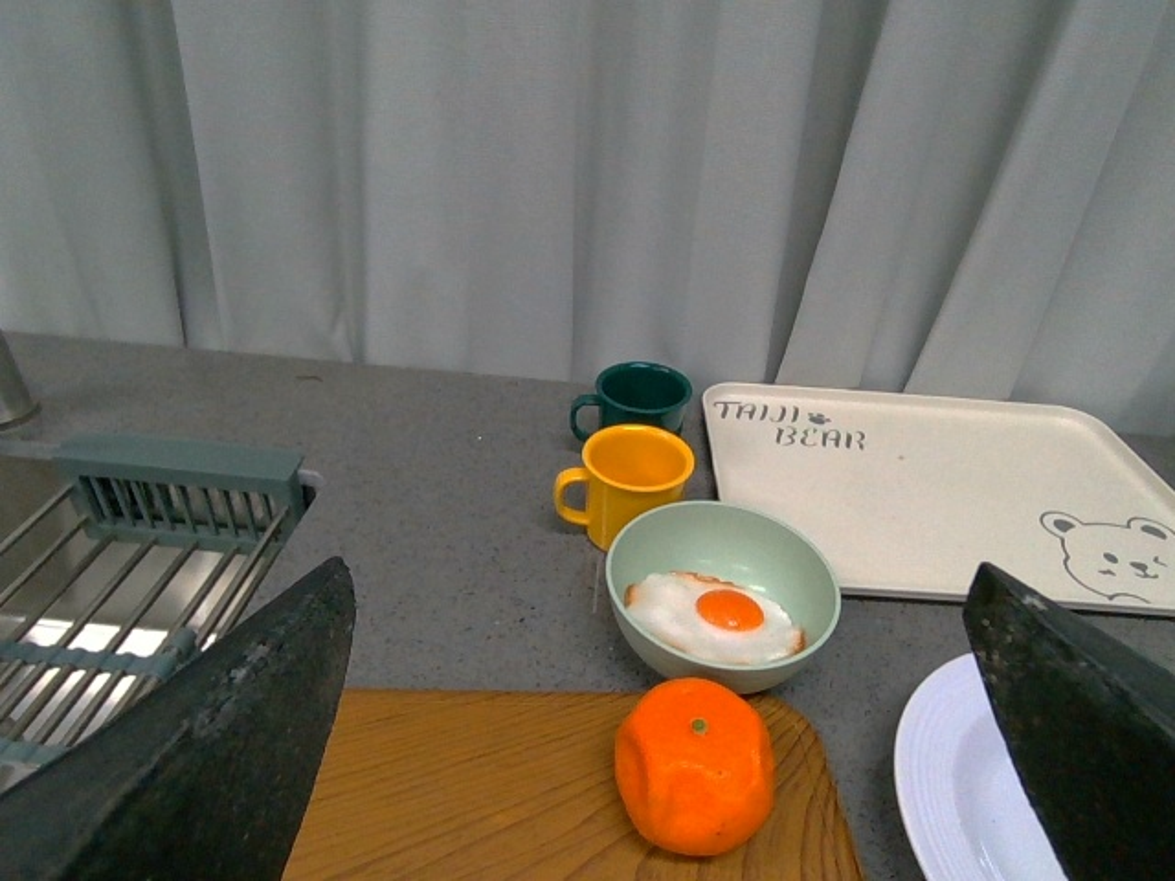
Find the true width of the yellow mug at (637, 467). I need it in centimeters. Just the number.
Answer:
8.9
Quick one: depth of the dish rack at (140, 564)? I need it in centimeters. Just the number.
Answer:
57.5
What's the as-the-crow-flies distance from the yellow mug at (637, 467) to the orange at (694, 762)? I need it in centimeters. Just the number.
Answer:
25.1
